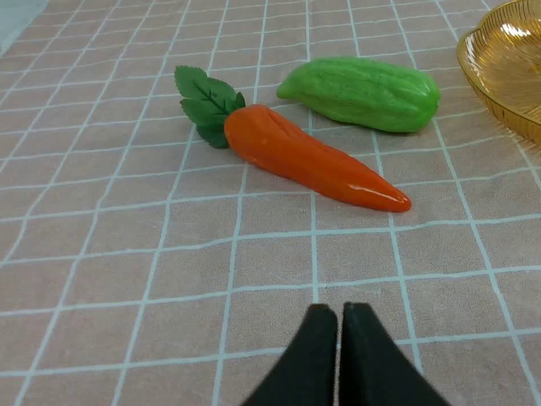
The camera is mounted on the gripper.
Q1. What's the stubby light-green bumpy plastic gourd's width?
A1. I'd say 1.9 in.

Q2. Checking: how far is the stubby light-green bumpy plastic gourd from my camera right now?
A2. The camera is 14.1 in from the stubby light-green bumpy plastic gourd.

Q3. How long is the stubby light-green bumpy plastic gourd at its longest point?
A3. 4.7 in.

